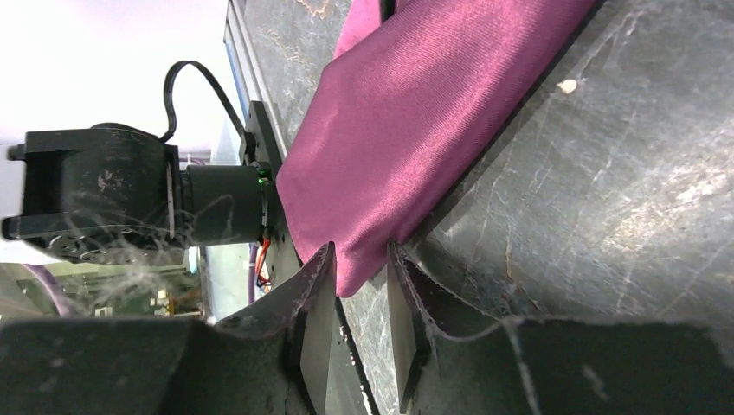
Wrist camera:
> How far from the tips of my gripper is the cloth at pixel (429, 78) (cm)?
7.1
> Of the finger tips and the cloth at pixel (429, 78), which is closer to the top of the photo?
the cloth at pixel (429, 78)
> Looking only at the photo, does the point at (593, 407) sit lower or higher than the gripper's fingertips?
lower
